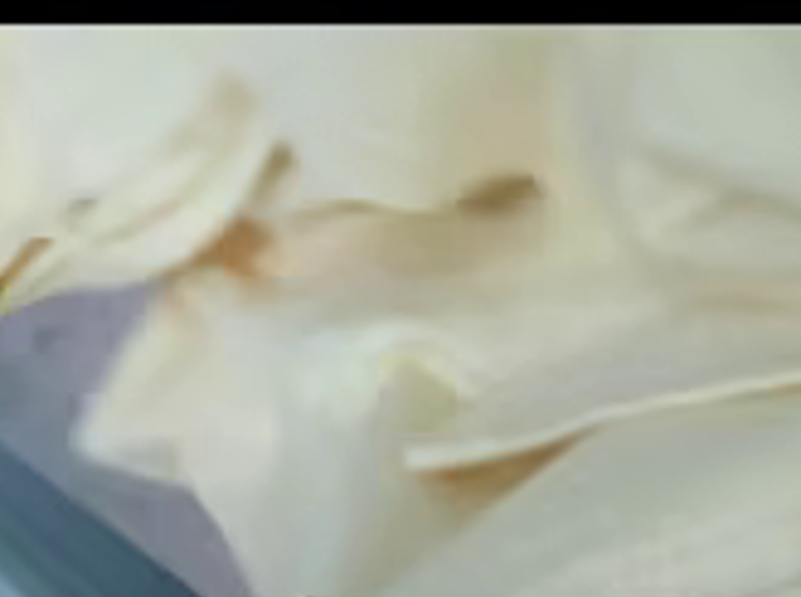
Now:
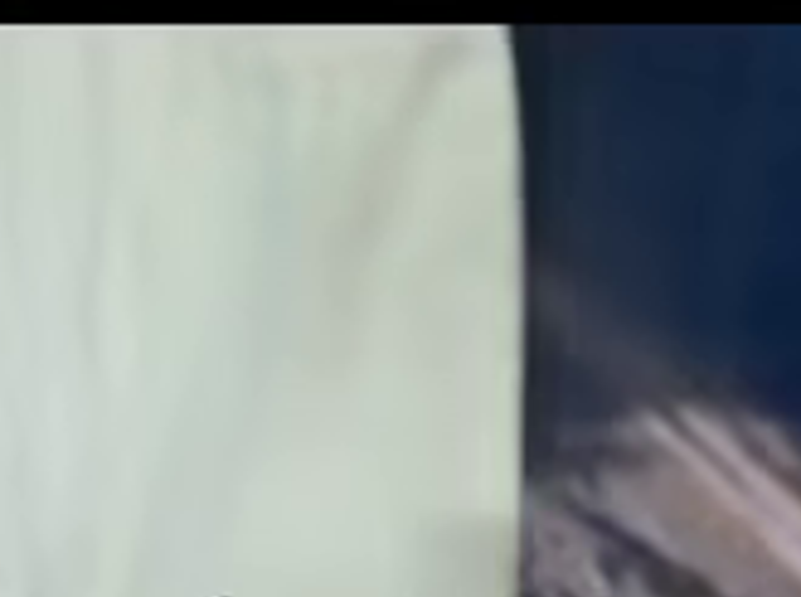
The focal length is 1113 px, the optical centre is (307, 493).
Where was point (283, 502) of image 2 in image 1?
out of view
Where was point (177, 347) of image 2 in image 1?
out of view
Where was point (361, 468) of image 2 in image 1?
out of view
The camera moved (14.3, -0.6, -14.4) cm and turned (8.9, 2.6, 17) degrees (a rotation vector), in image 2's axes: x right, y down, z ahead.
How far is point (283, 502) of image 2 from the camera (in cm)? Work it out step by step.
Match in image 1: out of view, so can't triangulate
Depth: about 27.8 cm
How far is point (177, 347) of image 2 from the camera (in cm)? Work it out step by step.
Match in image 1: out of view, so can't triangulate
Depth: about 28.8 cm
